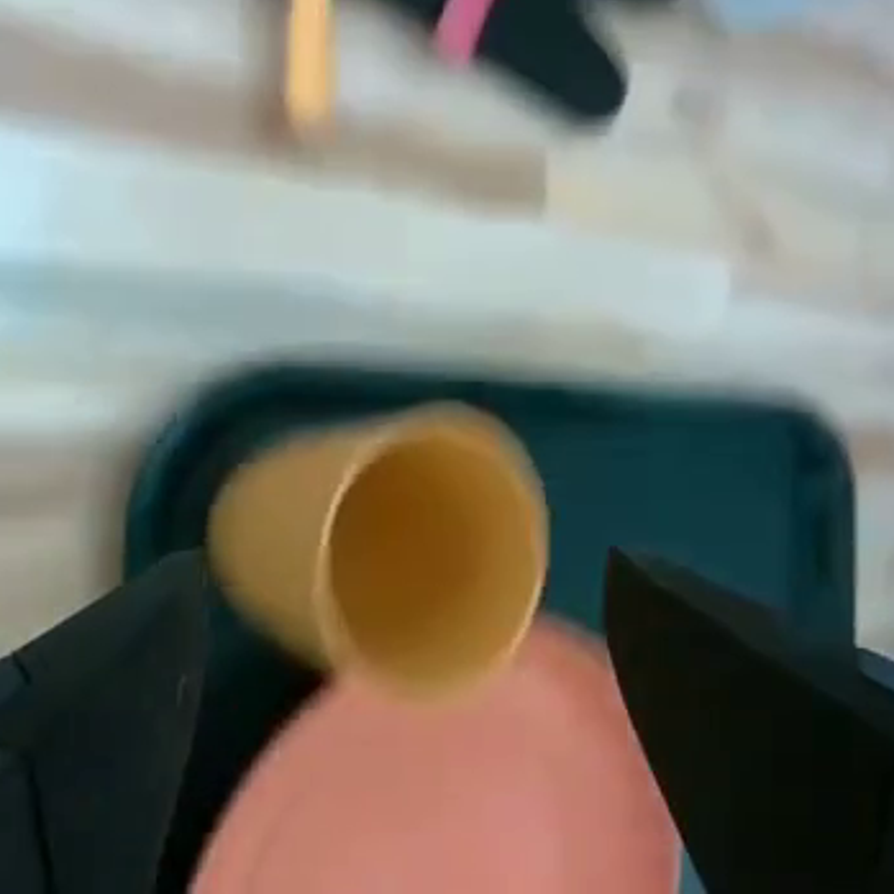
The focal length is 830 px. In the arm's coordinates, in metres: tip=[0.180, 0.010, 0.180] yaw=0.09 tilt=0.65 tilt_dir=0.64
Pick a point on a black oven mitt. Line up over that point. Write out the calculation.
Black oven mitt: at (539, 39)
Spot straight below the gripper: (33, 486)
Offset right in the picture: about 0.219 m
Offset up in the picture: about 0.195 m
Picture right, in the arm's axes = (cos(yaw), sin(yaw)) = (cos(0.09), sin(0.09)) = (0.996, 0.090)
Picture up, in the arm's axes = (-sin(yaw), cos(yaw)) = (-0.090, 0.996)
Move = offset right * picture right + offset up * picture up = 0.219 * (0.996, 0.090) + 0.195 * (-0.090, 0.996) = (0.201, 0.214) m
Goal = tip + move = (0.180, 0.010) + (0.201, 0.214) = (0.381, 0.224) m
Distance to move = sqrt(0.201^2 + 0.214^2) = 0.294 m
Lined up before the move (within 0.02 m)? 0.294 >= 0.02, so no
